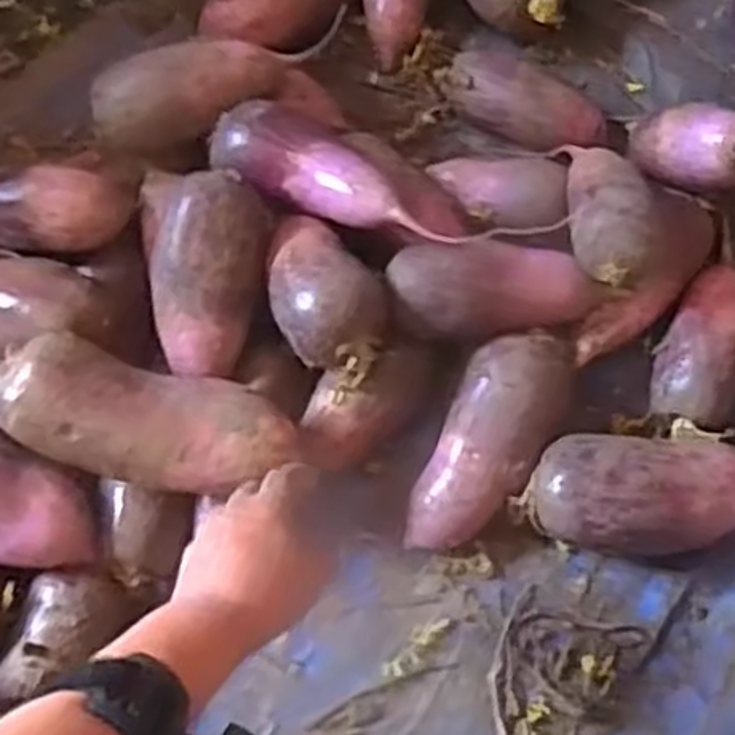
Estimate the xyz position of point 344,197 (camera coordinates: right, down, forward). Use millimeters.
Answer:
(-15, -119, 686)

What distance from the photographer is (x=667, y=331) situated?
71.4cm

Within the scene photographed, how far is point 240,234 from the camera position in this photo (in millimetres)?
687

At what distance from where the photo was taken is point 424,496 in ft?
2.29

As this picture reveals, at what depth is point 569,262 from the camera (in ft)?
2.24

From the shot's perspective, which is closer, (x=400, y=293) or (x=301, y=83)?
(x=400, y=293)

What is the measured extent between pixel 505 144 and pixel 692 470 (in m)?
0.33

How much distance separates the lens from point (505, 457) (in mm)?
676

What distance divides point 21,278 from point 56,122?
0.716 ft

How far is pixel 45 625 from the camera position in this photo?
0.69 meters

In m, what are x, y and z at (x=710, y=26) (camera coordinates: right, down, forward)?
(0.301, -0.301, 0.820)

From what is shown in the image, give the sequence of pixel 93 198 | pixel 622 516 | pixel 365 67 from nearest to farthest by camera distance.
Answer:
pixel 622 516 < pixel 93 198 < pixel 365 67

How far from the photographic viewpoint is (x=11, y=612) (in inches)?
27.15

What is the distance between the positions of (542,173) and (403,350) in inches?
7.13

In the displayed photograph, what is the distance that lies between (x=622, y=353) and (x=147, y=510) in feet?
1.18

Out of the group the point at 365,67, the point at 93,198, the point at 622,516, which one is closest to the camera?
the point at 622,516

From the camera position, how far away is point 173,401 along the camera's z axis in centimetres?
65.4

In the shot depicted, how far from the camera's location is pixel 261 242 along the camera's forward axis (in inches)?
27.64

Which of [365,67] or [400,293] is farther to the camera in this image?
[365,67]

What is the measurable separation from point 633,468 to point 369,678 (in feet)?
0.76

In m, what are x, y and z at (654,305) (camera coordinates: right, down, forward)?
(0.212, -0.045, 0.705)

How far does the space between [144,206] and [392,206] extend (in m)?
0.20
